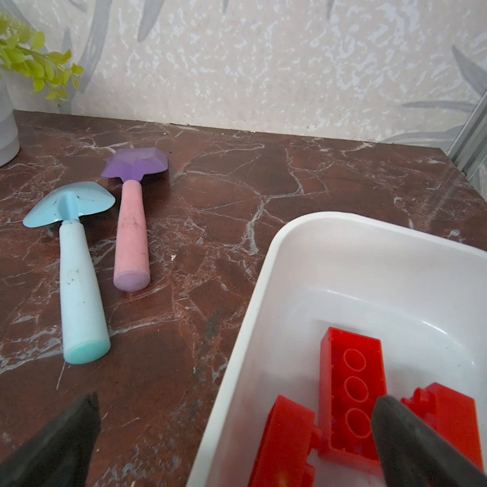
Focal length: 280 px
If I flick the pink handle sideways toward whichever left-or-right border of the image is farthest, does it go right or left?
Right

If I poke the white container at [474, 328] on its left side, will it slide toward the centre of the photo?
No

